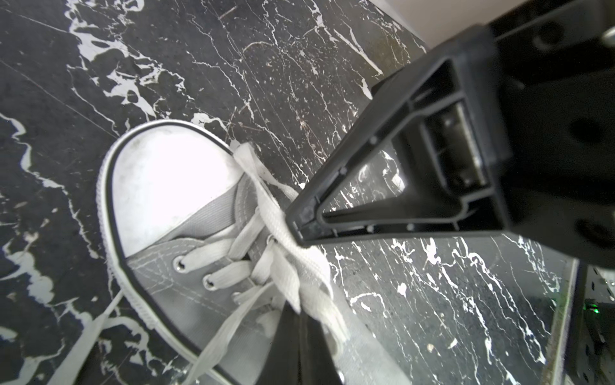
### The shoe: lateral and vertical shift needed to align the TCP? No need to be exact. Spell it out.
Left: four centimetres, up: one centimetre.

